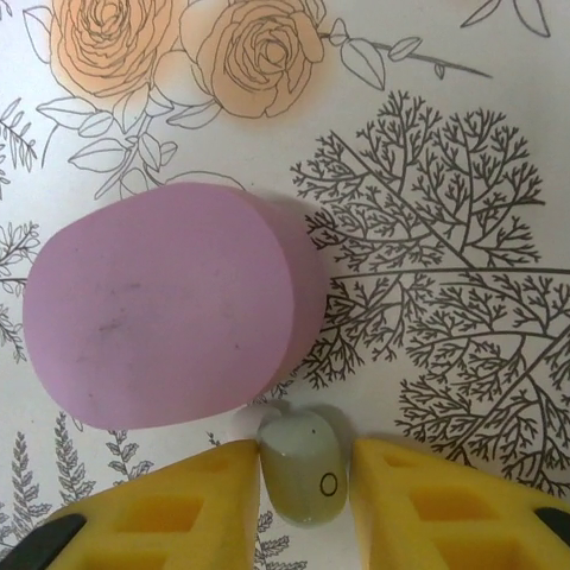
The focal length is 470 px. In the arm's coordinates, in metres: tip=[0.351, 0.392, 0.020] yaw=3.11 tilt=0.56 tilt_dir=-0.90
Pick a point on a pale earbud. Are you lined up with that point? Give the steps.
Pale earbud: pixel (301, 461)
Going straight down, the gripper lands at: (307, 461)
Error right in the image ≈ 0.001 m
Error up in the image ≈ 0.002 m
Image right, in the arm's axes = (cos(yaw), sin(yaw)) = (cos(3.11), sin(3.11)) = (-1.000, 0.032)
Image up, in the arm's axes = (-sin(yaw), cos(yaw)) = (-0.032, -1.000)
Move = error right · image right + error up · image up = 0.001 · (-1.000, 0.032) + 0.002 · (-0.032, -1.000) = (-0.001, -0.002) m
Target = tip + move = (0.351, 0.392) + (-0.001, -0.002) = (0.350, 0.390) m
Length of the move = √((-0.001)² + (-0.002)²) = 0.002 m
Lined up (within 0.02 m)? 0.002 < 0.02, so yes
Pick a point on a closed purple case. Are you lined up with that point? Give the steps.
Closed purple case: pixel (173, 303)
Going straight down, the gripper lands at: (307, 461)
Error right in the image ≈ -0.014 m
Error up in the image ≈ 0.034 m
Image right, in the arm's axes = (cos(yaw), sin(yaw)) = (cos(3.11), sin(3.11)) = (-1.000, 0.032)
Image up, in the arm's axes = (-sin(yaw), cos(yaw)) = (-0.032, -1.000)
Move = error right · image right + error up · image up = -0.014 · (-1.000, 0.032) + 0.034 · (-0.032, -1.000) = (0.013, -0.034) m
Target = tip + move = (0.351, 0.392) + (0.013, -0.034) = (0.364, 0.358) m
Length of the move = √(0.013² + (-0.034)²) = 0.036 m
Lined up (within 0.02 m)? 0.036 ≥ 0.02, so no
